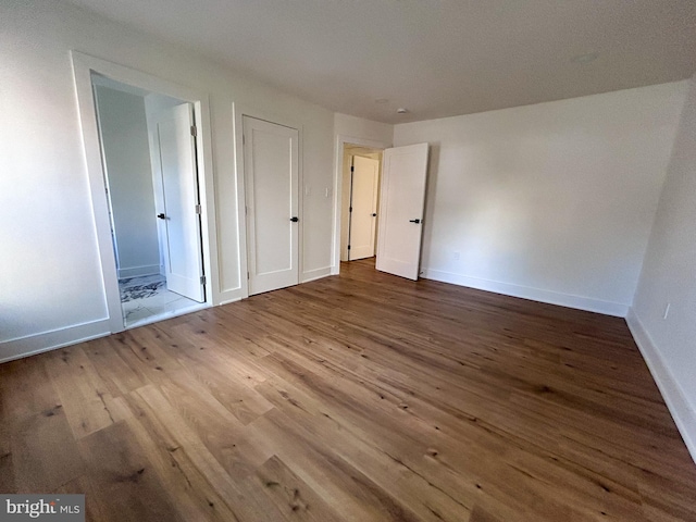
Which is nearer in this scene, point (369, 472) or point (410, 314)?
point (369, 472)

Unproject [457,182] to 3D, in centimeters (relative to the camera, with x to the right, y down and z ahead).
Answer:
(160, -115, 423)

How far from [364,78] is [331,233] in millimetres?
2128

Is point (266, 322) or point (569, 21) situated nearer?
point (569, 21)

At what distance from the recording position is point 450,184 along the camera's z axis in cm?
429

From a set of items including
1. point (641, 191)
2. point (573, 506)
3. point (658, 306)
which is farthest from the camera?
point (641, 191)

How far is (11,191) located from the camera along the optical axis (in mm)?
1914

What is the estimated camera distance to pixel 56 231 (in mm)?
2111

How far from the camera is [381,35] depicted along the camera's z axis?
2156 millimetres

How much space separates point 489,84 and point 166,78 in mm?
3060

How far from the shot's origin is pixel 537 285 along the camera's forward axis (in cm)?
373

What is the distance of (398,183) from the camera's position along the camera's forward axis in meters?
4.59

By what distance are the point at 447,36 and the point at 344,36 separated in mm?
765

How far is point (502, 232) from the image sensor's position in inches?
154

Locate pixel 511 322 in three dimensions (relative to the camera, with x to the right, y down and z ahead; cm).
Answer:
(171, 64, 303)

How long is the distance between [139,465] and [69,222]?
1874 mm

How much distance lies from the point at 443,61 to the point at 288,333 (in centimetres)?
275

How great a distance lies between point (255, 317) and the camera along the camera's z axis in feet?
9.66

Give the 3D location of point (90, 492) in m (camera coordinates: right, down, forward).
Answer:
(-1.04, 0.94, 1.17)

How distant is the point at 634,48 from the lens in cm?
219

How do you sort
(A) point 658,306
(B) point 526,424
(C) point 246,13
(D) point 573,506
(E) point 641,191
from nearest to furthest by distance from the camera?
(D) point 573,506 < (B) point 526,424 < (C) point 246,13 < (A) point 658,306 < (E) point 641,191

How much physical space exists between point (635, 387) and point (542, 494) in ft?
4.61

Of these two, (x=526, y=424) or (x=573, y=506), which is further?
(x=526, y=424)
